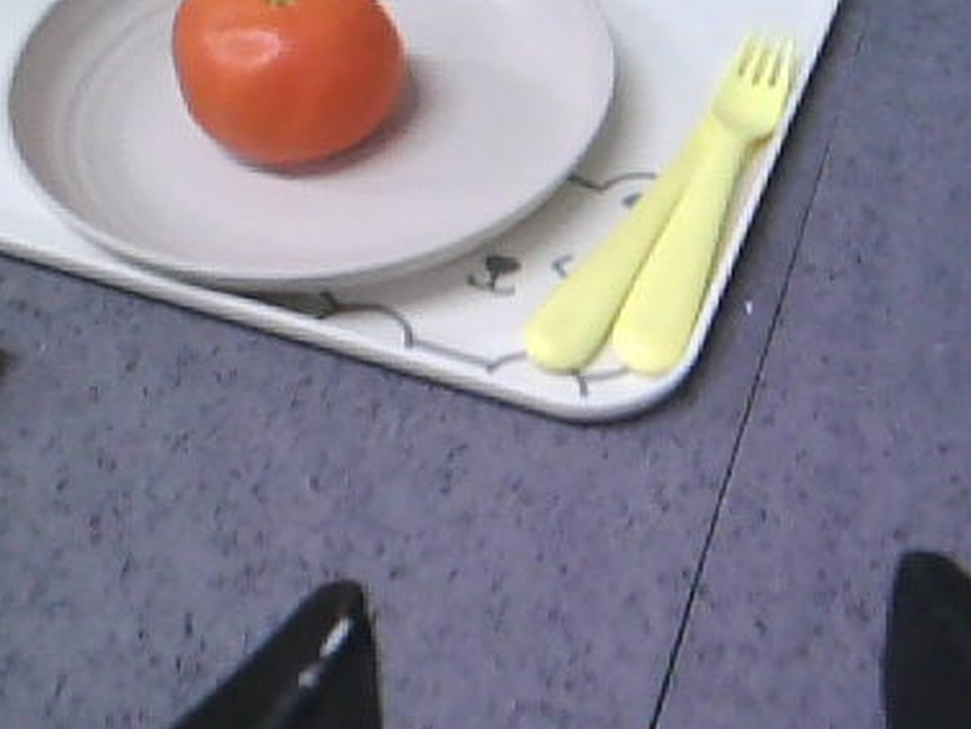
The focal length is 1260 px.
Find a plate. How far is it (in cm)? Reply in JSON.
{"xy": [511, 63], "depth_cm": 47.0}
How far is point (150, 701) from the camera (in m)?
0.304
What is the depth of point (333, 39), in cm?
39.5
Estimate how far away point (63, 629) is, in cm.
31.7
